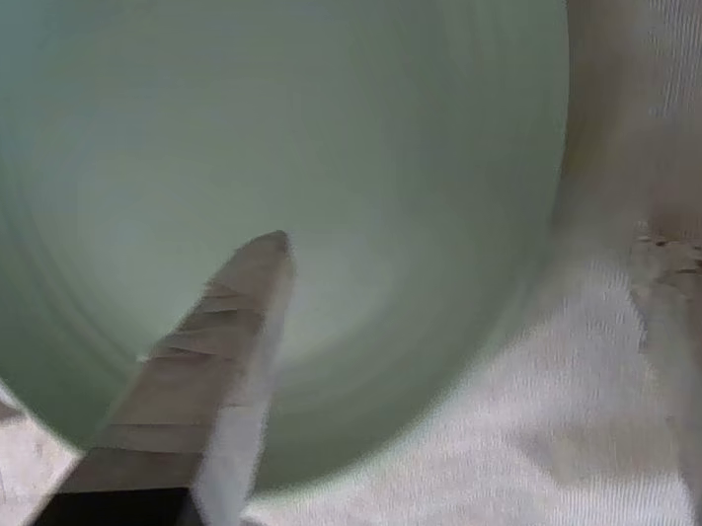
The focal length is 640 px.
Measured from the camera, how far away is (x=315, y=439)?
159 mm

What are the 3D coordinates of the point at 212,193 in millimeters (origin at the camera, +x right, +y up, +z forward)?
(-36, 18, 176)

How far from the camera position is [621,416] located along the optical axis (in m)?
0.120

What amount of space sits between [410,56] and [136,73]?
0.291ft

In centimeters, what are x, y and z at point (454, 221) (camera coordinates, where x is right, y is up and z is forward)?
(2.3, 0.9, 13.5)

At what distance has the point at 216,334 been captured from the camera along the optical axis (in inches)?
3.84

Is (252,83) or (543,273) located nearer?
(543,273)

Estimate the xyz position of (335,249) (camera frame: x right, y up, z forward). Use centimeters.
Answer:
(-0.3, 0.3, 15.5)

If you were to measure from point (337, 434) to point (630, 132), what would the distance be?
9.6 cm

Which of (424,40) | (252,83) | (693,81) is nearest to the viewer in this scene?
(693,81)

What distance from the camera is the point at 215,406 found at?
0.275 ft

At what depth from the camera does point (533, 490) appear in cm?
13.4

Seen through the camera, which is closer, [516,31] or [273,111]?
[516,31]

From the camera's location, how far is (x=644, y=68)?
4.26 inches

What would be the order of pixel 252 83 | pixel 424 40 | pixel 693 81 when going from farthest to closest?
pixel 252 83 → pixel 424 40 → pixel 693 81

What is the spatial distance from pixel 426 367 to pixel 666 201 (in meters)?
0.062

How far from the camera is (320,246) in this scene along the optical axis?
15.8 cm

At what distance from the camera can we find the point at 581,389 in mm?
124

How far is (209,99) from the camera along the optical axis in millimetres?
173

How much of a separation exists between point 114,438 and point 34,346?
142 mm

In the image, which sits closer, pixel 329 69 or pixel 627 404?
pixel 627 404

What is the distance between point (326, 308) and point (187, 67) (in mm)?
76
